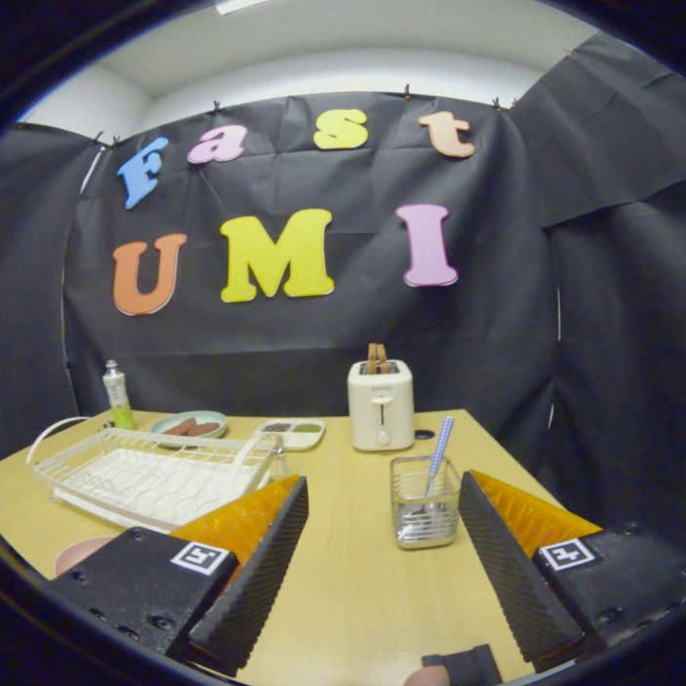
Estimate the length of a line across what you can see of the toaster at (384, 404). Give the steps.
True size ≈ 11.7 cm
Opposite edges: (349, 407), (412, 403)
Size in the image = √((412 - 349)² + (407 - 403)²) = 63 px
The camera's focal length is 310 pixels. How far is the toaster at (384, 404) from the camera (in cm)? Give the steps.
Distance = focal length × true size / size in the image = 310 × 11.7 / 63 = 57.6 cm
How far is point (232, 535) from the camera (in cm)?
8.1
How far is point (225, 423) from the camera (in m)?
0.692
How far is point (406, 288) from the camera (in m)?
0.909
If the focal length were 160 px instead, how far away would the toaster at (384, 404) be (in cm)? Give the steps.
Distance = focal length × true size / size in the image = 160 × 11.7 / 63 = 29.7 cm
